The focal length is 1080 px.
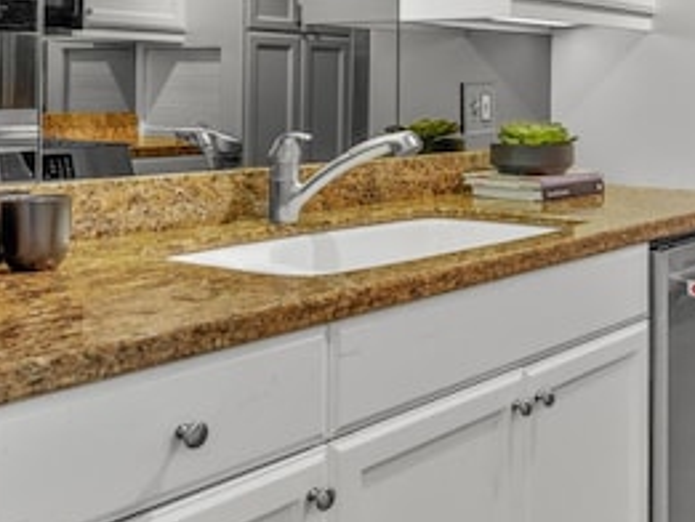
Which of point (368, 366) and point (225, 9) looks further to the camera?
point (225, 9)

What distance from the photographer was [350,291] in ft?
4.92

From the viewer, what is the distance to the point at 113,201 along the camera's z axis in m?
2.03

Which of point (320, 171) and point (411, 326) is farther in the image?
point (320, 171)

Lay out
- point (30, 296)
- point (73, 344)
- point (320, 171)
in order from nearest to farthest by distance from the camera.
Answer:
point (73, 344) < point (30, 296) < point (320, 171)

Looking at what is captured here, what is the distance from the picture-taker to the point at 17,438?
1162mm

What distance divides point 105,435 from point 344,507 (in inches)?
16.3

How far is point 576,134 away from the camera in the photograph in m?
3.04

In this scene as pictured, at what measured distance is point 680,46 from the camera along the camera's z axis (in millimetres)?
2793

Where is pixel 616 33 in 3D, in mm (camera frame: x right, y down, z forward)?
(752, -638, 2932)

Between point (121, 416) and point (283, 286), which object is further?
point (283, 286)

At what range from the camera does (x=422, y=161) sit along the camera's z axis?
269 centimetres

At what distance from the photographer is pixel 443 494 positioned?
5.59ft

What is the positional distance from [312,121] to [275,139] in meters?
0.11

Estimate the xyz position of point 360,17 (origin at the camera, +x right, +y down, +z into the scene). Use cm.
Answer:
(3, -57, 250)

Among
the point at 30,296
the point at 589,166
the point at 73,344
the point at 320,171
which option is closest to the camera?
the point at 73,344

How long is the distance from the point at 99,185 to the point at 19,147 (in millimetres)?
160

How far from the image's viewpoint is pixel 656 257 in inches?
86.2

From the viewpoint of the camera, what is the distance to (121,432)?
125 centimetres

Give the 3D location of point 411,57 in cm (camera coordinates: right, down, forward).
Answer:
(15, -50, 264)

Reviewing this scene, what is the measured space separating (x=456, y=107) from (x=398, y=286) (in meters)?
1.33

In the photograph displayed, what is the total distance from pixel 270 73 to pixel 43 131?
54cm

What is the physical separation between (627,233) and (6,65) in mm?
1151
